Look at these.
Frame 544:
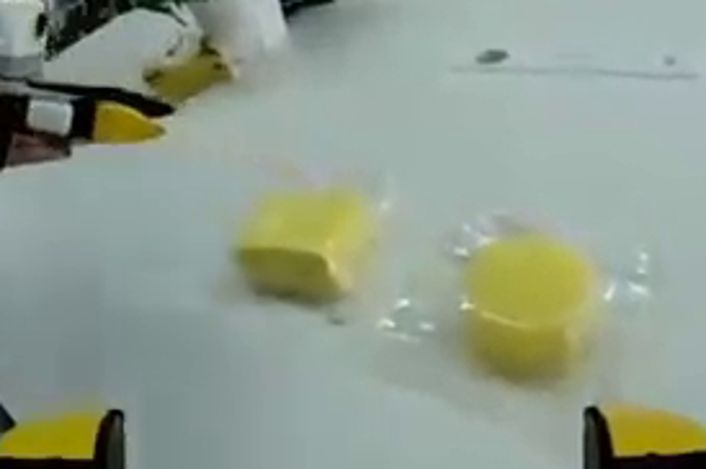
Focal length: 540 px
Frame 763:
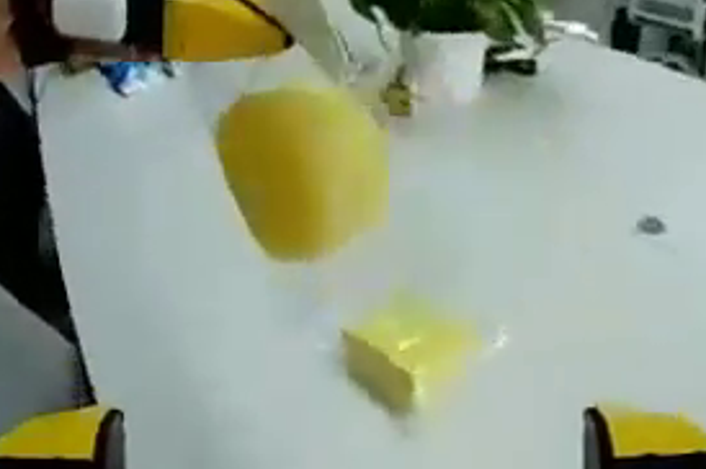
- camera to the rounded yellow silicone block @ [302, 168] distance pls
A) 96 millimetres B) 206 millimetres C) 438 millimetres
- B
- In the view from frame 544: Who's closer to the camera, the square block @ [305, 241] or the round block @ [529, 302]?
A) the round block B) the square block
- A
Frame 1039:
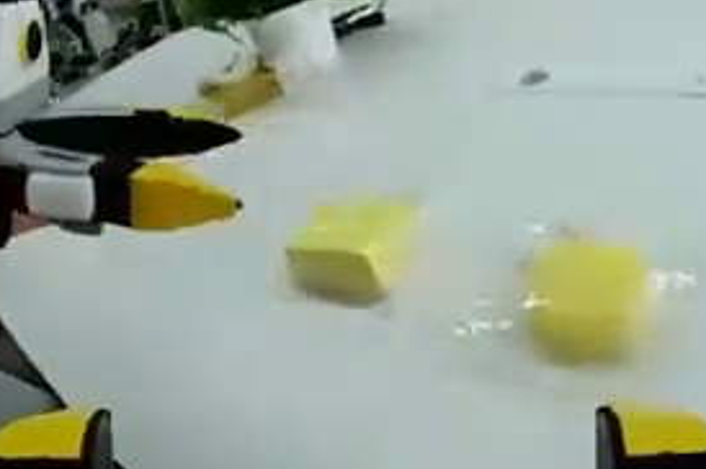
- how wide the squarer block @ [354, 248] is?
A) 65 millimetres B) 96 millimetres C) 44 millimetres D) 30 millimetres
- B
